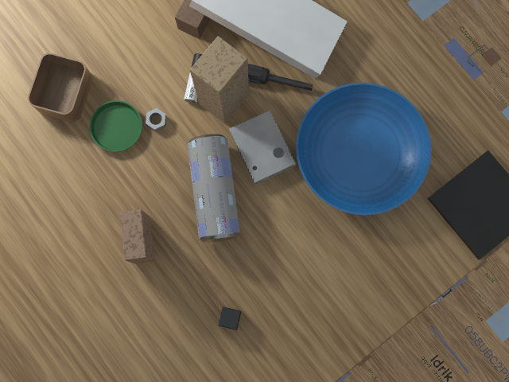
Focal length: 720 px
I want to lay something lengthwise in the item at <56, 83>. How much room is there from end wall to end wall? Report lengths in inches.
2.8 in
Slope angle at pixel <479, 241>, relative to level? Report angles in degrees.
0°
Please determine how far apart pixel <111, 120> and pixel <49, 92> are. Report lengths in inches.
3.7 in
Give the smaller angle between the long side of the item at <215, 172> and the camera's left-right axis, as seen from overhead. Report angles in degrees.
82°
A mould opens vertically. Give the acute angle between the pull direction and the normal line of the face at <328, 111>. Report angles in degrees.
40°
